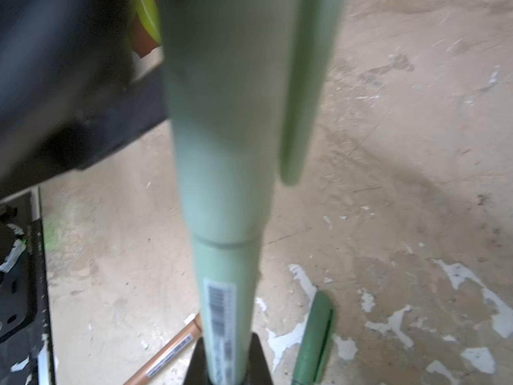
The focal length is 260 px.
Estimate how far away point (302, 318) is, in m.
0.197
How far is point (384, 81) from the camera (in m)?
0.290
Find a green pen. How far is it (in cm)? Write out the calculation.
Position in the image: (320, 325)
Edges: (296, 361), (324, 369)
Span in pixels = √((324 - 296)² + (369 - 361)²) = 29 px
Physical span ≈ 1.9 cm
Depth = focal length · physical span / span in pixels = 260 · 1.9 / 29 = 17.0 cm
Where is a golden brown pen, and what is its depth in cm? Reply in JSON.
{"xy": [141, 381], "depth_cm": 20.1}
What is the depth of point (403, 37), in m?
0.317
